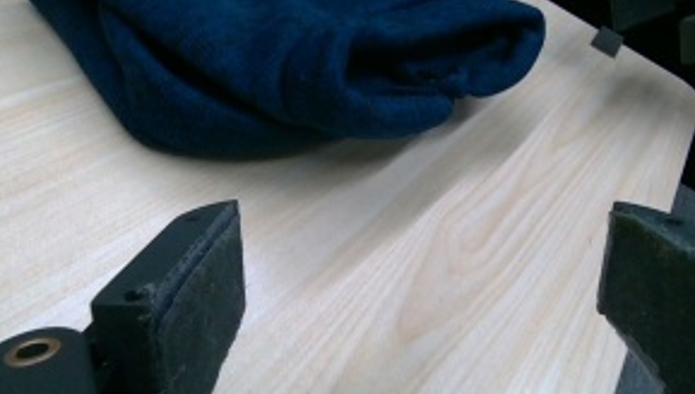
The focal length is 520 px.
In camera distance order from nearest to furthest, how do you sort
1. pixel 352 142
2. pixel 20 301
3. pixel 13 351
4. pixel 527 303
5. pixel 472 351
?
pixel 13 351 < pixel 20 301 < pixel 472 351 < pixel 527 303 < pixel 352 142

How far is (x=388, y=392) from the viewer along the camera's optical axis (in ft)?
0.505

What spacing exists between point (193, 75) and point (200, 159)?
3.1 centimetres

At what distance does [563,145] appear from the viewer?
275 mm

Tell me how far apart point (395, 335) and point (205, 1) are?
133mm

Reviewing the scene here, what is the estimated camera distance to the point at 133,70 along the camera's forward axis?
0.181 m

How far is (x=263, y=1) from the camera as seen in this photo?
20.8 cm

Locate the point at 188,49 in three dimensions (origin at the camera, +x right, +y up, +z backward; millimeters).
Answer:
(-53, 49, -177)

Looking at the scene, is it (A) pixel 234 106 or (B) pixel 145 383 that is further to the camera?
(A) pixel 234 106

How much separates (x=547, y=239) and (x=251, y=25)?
14.7 centimetres

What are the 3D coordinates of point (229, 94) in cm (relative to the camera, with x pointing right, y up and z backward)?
(-4.1, 3.5, -18.4)

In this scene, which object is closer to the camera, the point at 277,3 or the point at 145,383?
the point at 145,383

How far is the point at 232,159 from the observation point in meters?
0.201

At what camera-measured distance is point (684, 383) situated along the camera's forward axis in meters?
0.075

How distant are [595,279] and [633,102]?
18.2 cm

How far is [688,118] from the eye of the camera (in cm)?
34.2

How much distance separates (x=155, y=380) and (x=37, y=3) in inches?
8.05

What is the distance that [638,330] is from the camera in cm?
8.5

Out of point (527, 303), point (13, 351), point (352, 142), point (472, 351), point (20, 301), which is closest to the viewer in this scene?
point (13, 351)

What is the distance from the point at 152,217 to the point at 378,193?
0.278 ft

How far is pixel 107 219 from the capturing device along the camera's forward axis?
169 millimetres

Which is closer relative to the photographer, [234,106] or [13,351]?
[13,351]

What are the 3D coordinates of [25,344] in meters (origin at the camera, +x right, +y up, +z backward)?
(-0.039, -0.018, -0.065)
